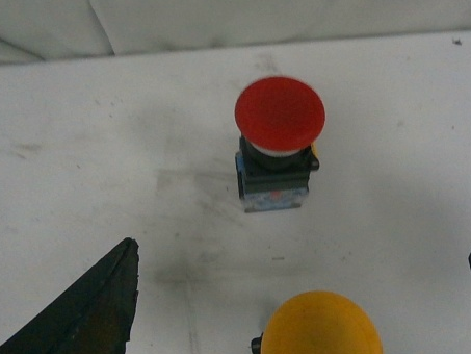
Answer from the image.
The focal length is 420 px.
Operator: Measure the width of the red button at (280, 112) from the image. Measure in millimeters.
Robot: 37 mm
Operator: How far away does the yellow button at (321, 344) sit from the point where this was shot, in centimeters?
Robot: 12.5 cm
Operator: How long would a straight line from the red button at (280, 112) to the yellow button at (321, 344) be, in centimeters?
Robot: 8.9 cm
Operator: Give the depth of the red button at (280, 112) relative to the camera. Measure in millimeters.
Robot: 173 mm
